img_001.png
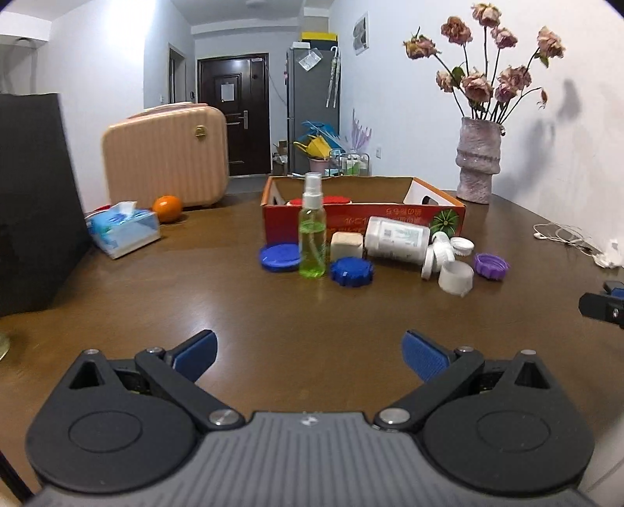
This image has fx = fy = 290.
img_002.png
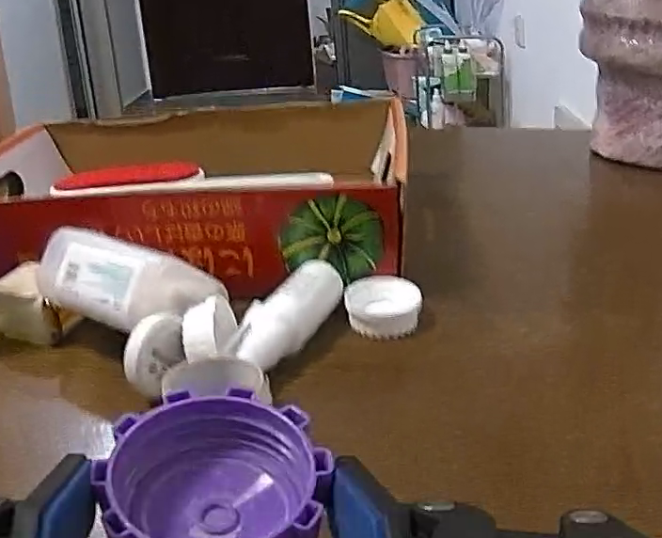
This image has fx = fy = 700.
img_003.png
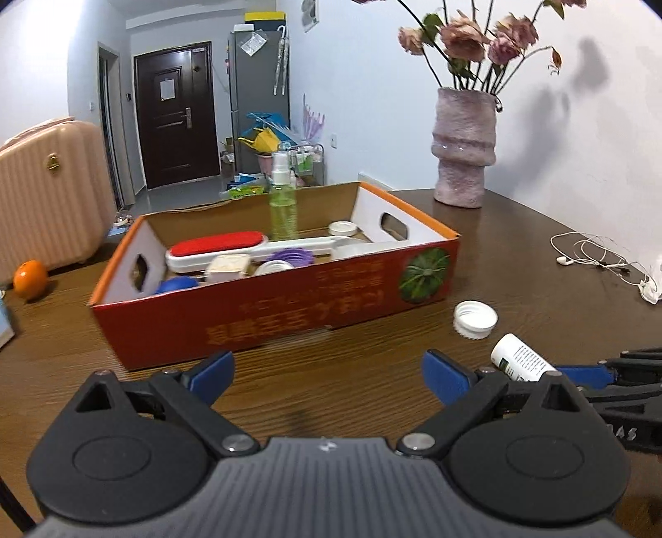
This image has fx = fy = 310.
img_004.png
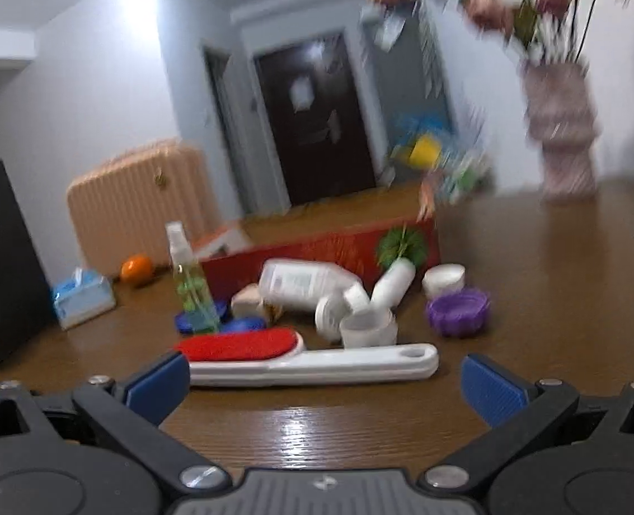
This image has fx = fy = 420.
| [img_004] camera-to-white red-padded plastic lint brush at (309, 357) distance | 12.1 inches |
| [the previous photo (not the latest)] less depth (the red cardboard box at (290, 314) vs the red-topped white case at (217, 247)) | the red cardboard box |
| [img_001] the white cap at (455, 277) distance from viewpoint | 12.7 inches |
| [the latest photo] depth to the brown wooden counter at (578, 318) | 11.2 inches |
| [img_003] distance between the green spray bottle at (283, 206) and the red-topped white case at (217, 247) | 3.7 inches |
